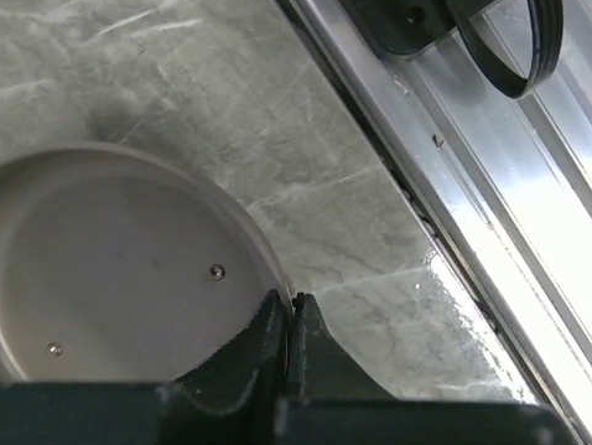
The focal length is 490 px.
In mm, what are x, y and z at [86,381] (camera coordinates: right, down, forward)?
(-75, 56, 172)

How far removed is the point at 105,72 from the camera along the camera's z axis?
0.171 m

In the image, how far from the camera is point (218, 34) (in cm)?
17.0

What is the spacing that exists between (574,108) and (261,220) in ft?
0.378

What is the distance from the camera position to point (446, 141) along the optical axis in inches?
6.59

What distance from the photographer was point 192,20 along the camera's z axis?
0.170 metres

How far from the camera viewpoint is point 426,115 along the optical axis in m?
0.168

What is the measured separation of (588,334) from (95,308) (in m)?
0.171

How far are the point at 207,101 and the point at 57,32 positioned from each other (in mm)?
56

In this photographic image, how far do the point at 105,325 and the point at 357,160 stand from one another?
0.102 metres

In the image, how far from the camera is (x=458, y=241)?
16.7 cm

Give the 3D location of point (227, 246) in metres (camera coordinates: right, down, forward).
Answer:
(-0.021, 0.008, 0.154)

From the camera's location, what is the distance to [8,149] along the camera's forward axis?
0.561ft

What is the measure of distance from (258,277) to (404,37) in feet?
0.300

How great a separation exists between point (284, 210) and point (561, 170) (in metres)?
0.098

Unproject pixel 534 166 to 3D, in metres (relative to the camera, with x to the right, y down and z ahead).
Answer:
(0.083, -0.019, 0.166)

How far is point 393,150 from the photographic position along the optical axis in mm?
169

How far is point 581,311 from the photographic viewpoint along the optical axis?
0.165 metres
